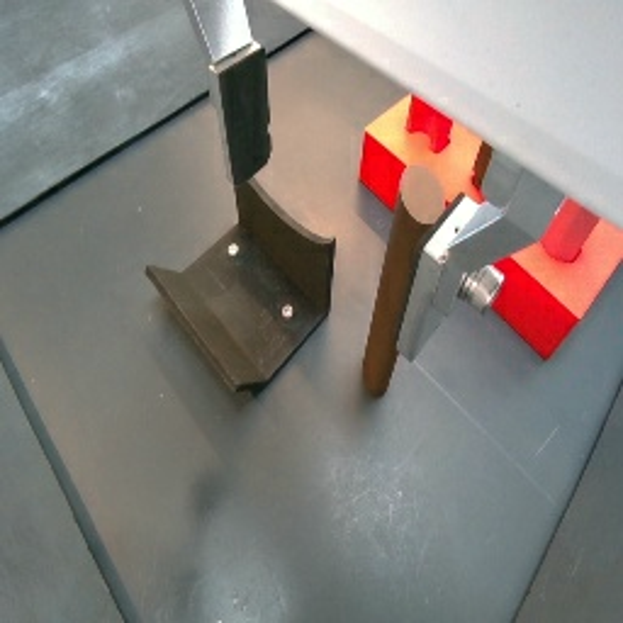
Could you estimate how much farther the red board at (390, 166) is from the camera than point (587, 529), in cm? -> 12.7
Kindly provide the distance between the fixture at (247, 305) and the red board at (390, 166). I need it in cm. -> 17.6
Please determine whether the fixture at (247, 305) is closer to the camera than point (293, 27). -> yes
